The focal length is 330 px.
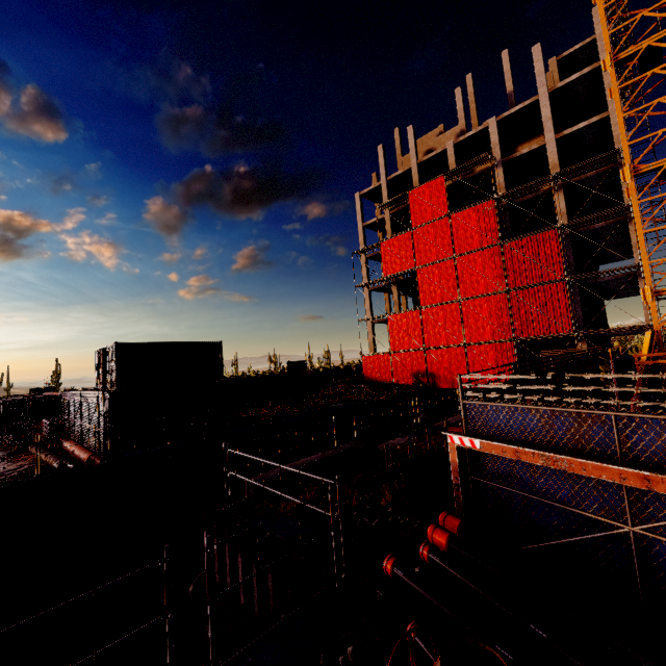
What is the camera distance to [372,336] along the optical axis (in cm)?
3922

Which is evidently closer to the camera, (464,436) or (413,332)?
(464,436)

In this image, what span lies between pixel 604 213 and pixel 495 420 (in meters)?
26.5

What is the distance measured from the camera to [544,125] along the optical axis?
26984 mm

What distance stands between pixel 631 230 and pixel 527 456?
28.1 meters

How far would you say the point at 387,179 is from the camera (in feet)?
125

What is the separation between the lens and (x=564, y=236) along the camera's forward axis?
25609 mm

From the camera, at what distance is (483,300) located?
2839cm

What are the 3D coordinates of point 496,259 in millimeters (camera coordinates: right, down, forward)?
(13604, -6090, 27641)

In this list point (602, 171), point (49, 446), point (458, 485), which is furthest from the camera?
point (602, 171)

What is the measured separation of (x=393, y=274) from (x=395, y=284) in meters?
1.22

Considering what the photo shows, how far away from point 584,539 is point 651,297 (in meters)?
13.9

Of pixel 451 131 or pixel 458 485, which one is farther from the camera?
pixel 451 131

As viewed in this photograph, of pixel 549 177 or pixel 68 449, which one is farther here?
pixel 549 177

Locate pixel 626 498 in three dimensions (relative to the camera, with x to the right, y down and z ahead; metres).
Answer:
(2.93, 1.65, 3.32)

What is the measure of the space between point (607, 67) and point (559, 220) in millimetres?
13725

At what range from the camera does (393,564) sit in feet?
14.4

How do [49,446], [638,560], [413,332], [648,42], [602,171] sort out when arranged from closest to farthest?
[638,560], [648,42], [49,446], [602,171], [413,332]

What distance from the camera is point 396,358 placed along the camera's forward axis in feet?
113

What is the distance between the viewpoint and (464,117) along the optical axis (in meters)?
35.8

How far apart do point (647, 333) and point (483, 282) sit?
1593cm

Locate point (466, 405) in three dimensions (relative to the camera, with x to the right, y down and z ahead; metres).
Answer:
(2.08, 1.12, 5.17)

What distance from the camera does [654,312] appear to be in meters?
13.1
